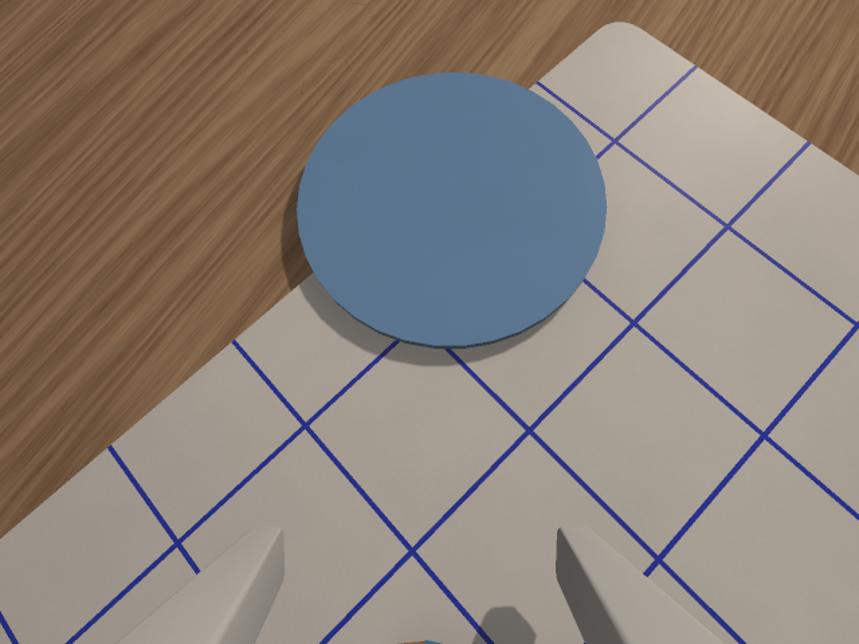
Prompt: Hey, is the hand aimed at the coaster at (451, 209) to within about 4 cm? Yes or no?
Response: No

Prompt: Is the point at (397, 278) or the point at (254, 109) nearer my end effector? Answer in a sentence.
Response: The point at (397, 278) is closer.

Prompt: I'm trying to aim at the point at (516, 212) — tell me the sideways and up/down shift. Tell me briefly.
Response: 3.0 cm to the right and 8.7 cm up.

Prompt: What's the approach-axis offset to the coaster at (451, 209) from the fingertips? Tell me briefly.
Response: About 4.7 cm along the axis.

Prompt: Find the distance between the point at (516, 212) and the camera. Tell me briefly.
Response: Somewhere near 15.2 cm.

